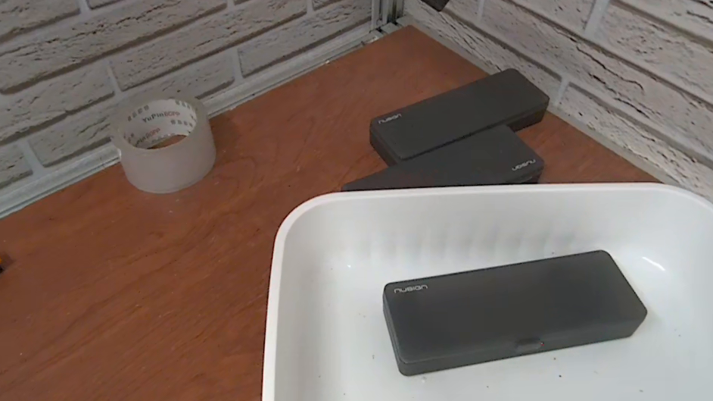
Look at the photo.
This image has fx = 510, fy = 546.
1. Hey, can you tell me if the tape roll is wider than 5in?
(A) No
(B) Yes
A
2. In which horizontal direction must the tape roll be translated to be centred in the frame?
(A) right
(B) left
A
